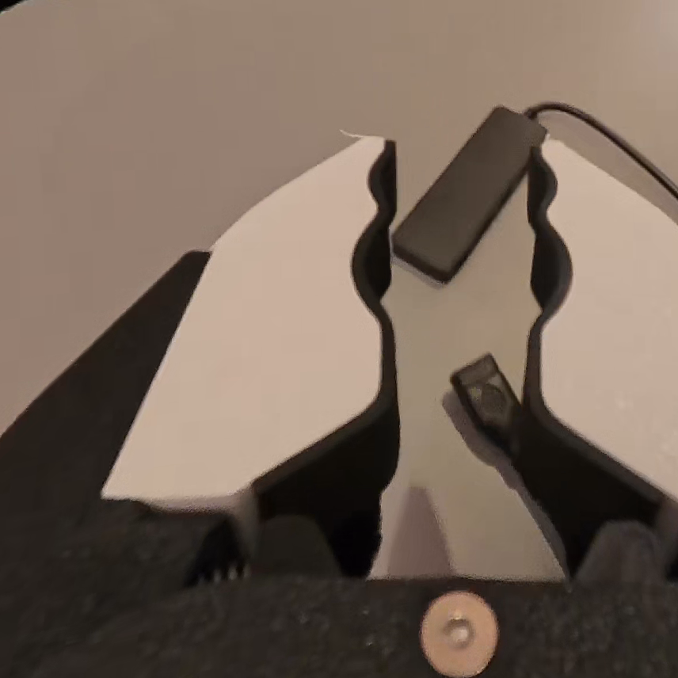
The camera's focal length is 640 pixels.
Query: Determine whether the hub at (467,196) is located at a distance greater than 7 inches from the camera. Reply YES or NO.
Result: YES
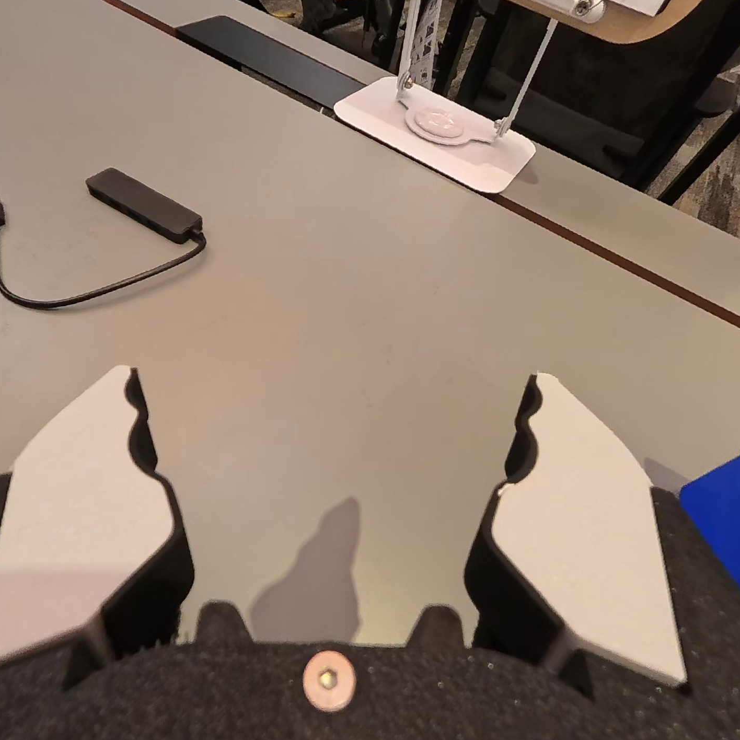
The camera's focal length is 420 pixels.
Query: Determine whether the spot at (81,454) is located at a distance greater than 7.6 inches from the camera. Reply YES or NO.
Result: NO
